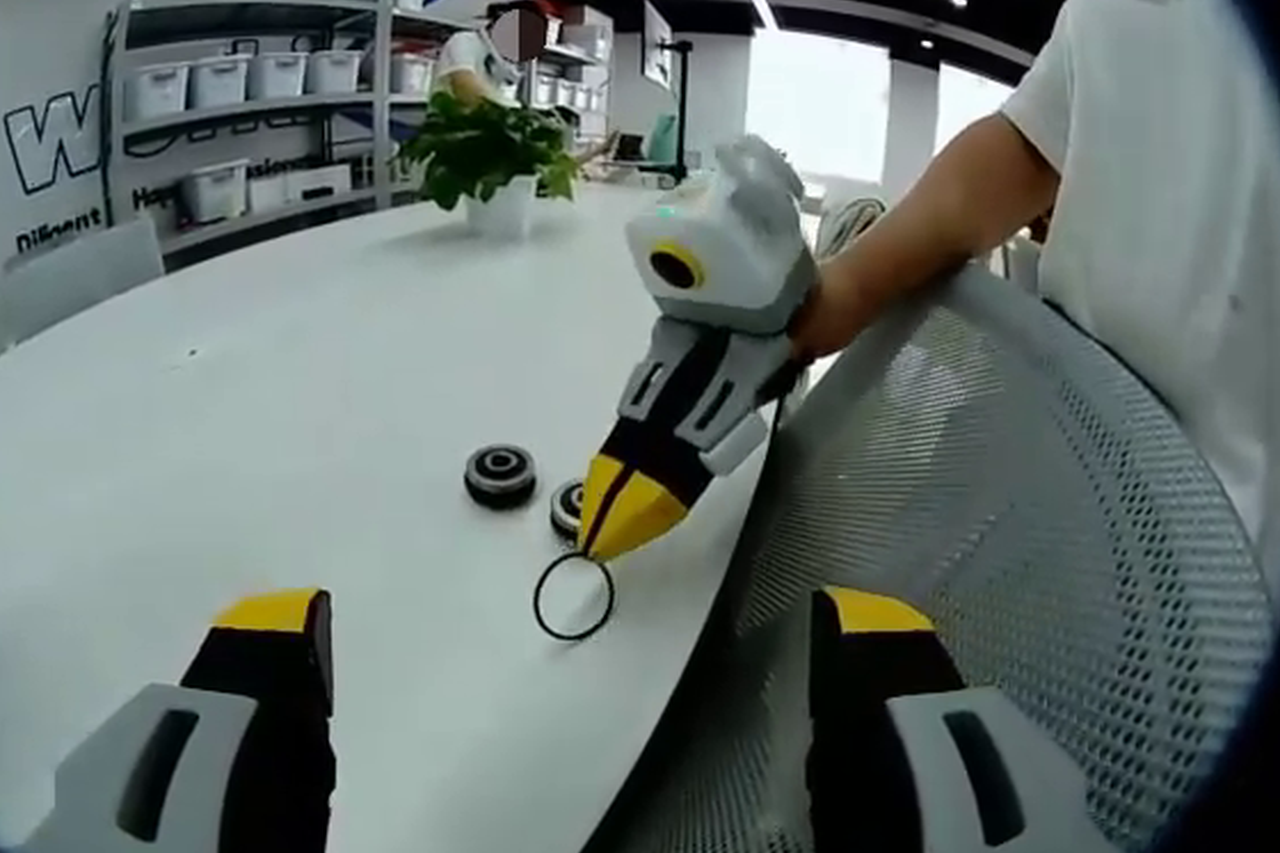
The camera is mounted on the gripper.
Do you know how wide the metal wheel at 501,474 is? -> about 1.7 in
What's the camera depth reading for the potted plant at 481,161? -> about 32.5 in
